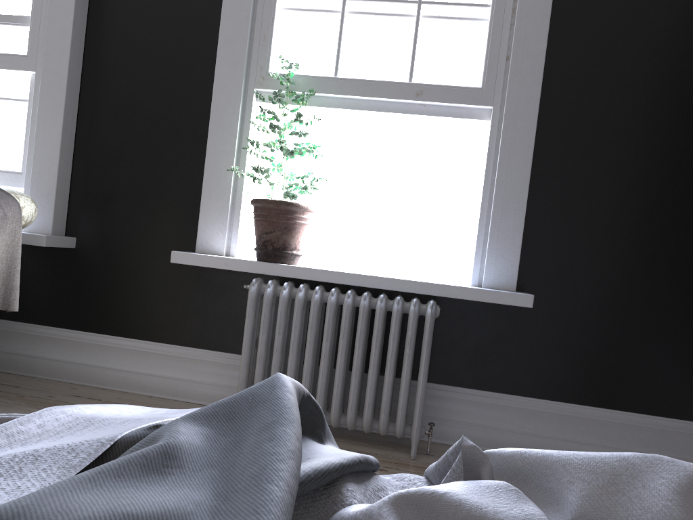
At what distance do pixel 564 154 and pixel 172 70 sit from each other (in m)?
2.37

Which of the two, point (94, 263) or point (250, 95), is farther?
point (94, 263)

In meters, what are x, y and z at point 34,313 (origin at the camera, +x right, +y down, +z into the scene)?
(-2.00, 0.26, 3.85)

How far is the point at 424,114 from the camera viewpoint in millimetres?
3390

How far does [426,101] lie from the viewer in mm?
3335

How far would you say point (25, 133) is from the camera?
12.4 feet

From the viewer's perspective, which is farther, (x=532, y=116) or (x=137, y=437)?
(x=532, y=116)

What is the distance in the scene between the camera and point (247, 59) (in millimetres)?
3489

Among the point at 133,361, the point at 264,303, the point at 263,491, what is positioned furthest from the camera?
the point at 133,361

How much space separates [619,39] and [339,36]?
1541mm

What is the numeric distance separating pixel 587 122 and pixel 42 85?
127 inches

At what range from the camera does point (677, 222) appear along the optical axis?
10.6ft

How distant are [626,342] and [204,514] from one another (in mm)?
3189

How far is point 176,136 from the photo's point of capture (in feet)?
12.1

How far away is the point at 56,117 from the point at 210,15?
1.12 meters

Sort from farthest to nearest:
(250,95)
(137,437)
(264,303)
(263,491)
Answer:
(250,95), (264,303), (137,437), (263,491)

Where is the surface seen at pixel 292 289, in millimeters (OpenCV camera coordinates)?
(-297, 95, 3272)

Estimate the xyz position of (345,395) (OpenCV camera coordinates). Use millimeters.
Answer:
(-6, 690, 3348)

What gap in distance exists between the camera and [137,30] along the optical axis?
12.2 ft

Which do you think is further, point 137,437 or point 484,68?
point 484,68

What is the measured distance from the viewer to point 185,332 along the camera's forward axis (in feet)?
12.1

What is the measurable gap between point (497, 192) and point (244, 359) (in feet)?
5.36

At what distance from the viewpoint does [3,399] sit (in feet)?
10.8
